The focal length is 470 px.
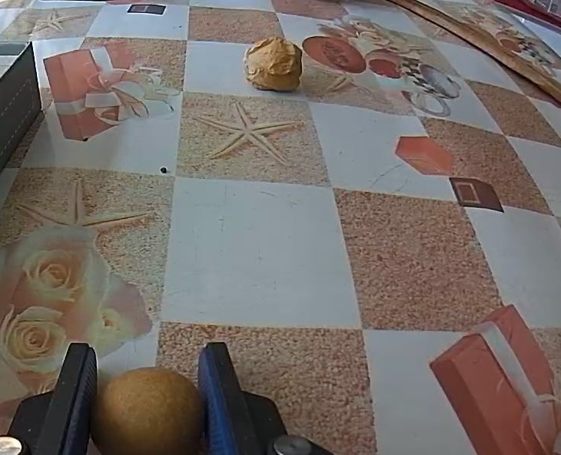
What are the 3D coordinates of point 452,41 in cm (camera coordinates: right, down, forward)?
(15.5, -15.4, 36.5)

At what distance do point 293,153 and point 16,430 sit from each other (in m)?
0.156

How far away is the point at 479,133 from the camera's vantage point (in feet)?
0.838

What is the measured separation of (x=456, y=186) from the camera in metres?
0.213

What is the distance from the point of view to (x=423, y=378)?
0.140 metres

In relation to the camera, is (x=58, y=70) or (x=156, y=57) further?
(x=156, y=57)

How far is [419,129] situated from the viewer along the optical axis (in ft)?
0.796

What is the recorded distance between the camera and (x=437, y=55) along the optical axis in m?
0.329

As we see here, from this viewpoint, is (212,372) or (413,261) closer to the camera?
(212,372)

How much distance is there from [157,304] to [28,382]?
0.045 meters

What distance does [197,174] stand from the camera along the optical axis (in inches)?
7.24

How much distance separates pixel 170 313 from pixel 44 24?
244 millimetres

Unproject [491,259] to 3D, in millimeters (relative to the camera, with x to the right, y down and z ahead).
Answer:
(89, 12, 184)

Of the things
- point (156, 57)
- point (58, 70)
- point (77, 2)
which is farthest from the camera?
point (77, 2)

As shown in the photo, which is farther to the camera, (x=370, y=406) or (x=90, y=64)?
(x=90, y=64)

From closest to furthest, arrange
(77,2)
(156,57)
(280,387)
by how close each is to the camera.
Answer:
(280,387)
(156,57)
(77,2)

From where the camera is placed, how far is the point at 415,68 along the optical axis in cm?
29.8

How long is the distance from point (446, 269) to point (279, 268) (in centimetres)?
6.7

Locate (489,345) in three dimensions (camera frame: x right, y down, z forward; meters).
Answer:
(0.077, 0.040, 0.154)

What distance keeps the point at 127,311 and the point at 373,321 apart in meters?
0.079

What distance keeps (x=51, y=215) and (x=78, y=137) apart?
47mm

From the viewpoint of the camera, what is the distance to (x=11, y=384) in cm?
10.9

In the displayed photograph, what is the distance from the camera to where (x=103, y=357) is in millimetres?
122
